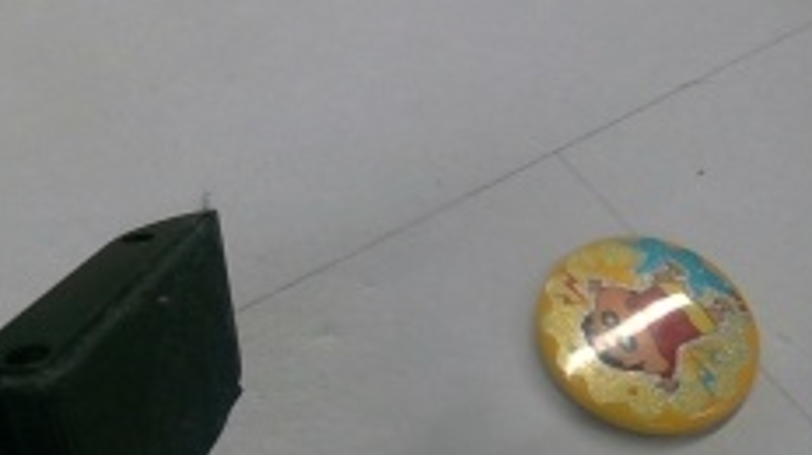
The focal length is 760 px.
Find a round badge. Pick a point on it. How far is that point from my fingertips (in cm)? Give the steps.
Where the fingertips would meet: pixel (516, 296), depth ≈ 10.8 cm
Round badge: pixel (645, 323), depth ≈ 14.6 cm
Forward = object depth - fingertip depth = 14.6 - 10.8 = 3.8 cm
Right of the fingertips ≈ 2.6 cm
Down from the fingertips ≈ 0.4 cm
Straight-line distance = √(forward² + right² + down²) = √(3.8² + 2.6² + 0.4²) = 4.6 cm
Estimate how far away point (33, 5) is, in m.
0.198
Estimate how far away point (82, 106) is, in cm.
18.0
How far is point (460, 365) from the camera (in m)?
0.147
